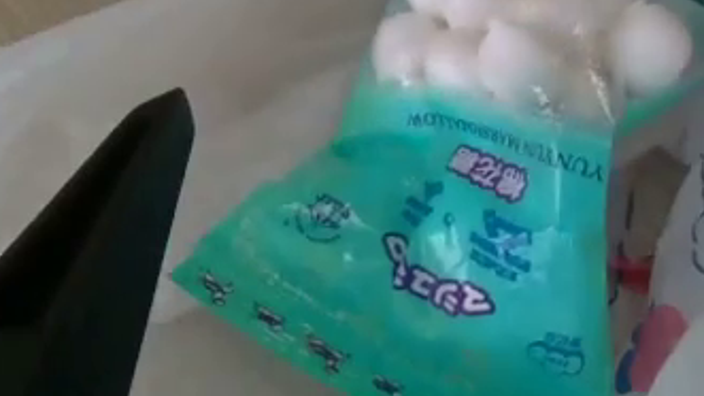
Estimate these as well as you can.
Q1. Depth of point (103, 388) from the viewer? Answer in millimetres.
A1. Looks like 88 millimetres.

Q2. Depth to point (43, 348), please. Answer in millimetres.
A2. I'd estimate 75 millimetres.

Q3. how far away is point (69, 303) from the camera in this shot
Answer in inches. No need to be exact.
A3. Around 3 inches.

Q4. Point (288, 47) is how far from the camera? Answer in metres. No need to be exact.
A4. Roughly 0.25 metres.

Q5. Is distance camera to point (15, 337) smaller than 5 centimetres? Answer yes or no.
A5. no

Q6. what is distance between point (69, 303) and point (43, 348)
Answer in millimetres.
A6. Roughly 7 millimetres in a straight line.

